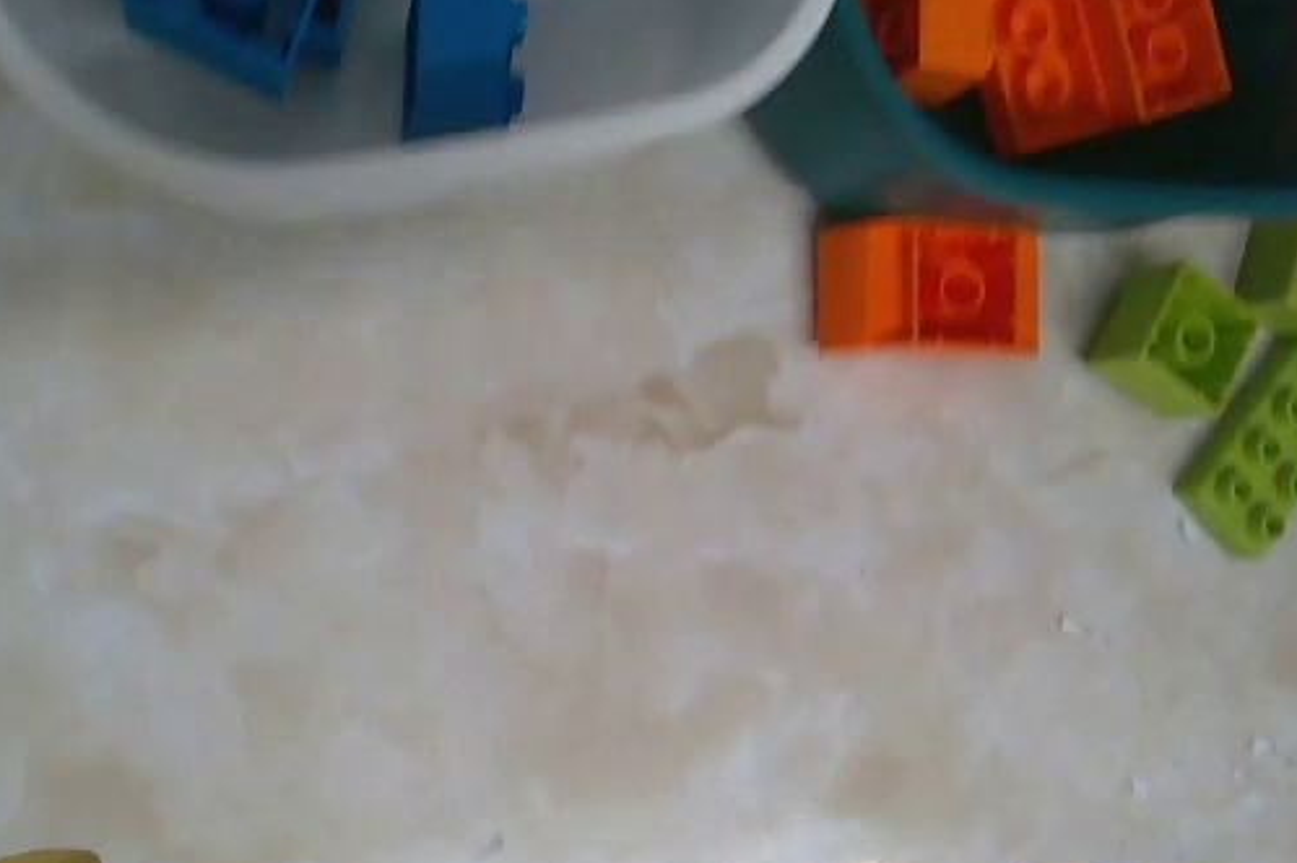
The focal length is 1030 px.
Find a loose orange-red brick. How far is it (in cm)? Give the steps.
Pixel: (926, 287)
Edge pixels: (814, 283), (1040, 286)
Span in the image = √((1040 - 814)² + (286 - 283)²) = 226 px
True span ≈ 5.9 cm
Distance = focal length · true span / span in the image = 1030 · 5.9 / 226 = 26.9 cm
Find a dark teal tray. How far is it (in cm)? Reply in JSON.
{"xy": [960, 162], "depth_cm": 20.7}
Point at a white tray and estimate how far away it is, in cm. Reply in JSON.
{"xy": [518, 152], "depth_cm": 18.0}
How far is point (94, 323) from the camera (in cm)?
22.5
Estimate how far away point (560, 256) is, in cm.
25.3
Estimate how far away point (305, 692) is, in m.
0.24
